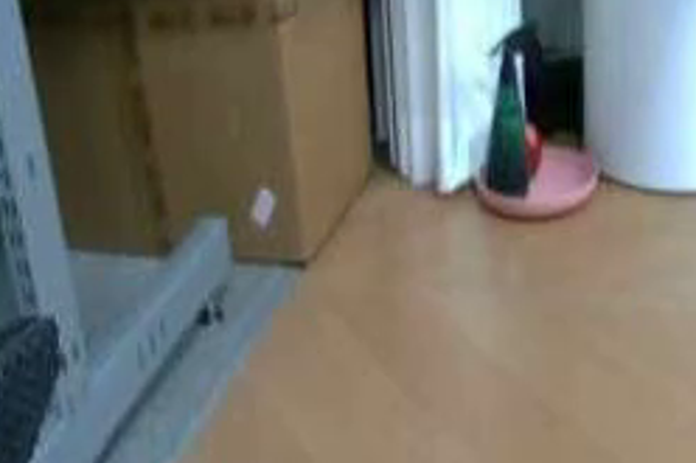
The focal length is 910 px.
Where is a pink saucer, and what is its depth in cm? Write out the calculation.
Location: (565, 183)
Edges: (490, 209), (594, 161)
Apparent size = sqrt((594 - 490)^2 + (209 - 161)^2) = 115 px
Actual size ≈ 21.0 cm
Depth = focal length * actual size / apparent size = 910 * 21.0 / 115 = 166.2 cm
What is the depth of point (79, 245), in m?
1.599
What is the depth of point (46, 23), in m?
1.450
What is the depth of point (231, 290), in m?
1.448
